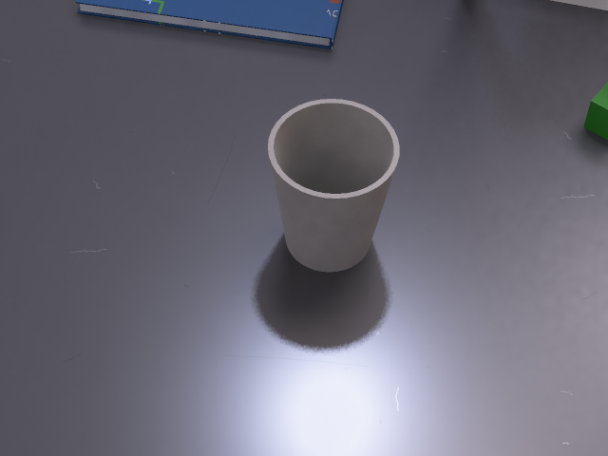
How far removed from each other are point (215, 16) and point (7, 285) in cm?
22.8

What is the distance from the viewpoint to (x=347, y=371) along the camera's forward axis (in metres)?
0.714

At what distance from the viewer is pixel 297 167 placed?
0.748 meters

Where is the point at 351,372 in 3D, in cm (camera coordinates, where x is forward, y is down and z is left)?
(71.4, 7.6, -2.5)

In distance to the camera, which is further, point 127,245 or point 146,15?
point 146,15

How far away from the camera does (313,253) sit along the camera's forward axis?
73.7 cm

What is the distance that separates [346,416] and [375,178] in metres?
0.132

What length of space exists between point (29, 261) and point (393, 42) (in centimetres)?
27.2

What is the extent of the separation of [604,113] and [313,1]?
19.9 centimetres

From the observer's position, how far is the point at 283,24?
0.857m

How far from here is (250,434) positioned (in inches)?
27.16

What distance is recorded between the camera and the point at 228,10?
863 mm

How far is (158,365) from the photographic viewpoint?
2.342 feet

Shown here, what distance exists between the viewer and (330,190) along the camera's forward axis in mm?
770

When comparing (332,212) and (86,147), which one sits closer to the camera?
(332,212)

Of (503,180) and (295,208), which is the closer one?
(295,208)

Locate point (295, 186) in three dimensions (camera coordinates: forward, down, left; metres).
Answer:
(0.690, -0.021, 0.004)

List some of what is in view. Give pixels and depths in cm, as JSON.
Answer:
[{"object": "cup", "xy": [332, 164], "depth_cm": 75.6}]
